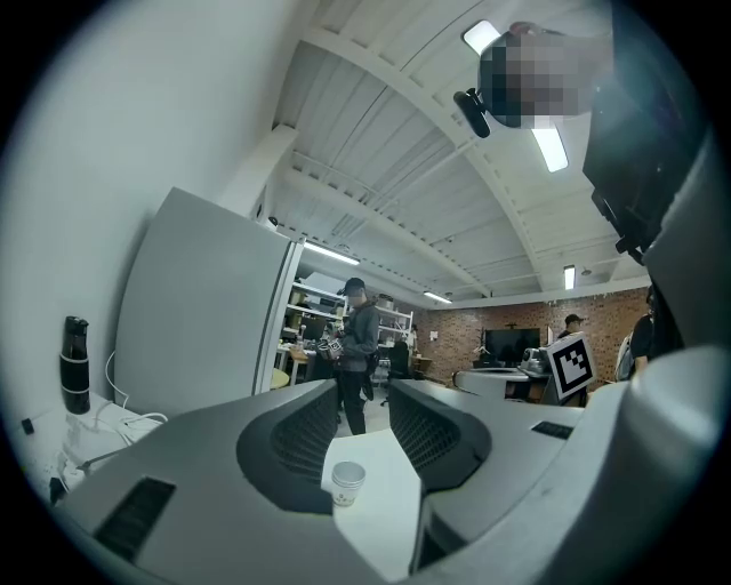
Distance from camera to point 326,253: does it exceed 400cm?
nope

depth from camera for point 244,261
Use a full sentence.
Point 244,261 has a depth from the camera of 52cm.

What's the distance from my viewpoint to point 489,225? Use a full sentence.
Point 489,225 is at a depth of 213cm.

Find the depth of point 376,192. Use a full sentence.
Point 376,192 has a depth from the camera of 203cm.

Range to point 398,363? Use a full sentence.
The camera is separated from point 398,363 by 313cm.

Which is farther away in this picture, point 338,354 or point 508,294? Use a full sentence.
Out of point 338,354 and point 508,294, the one further from the camera is point 508,294.

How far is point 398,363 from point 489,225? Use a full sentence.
The 3D distance between point 398,363 and point 489,225 comes to 282cm.

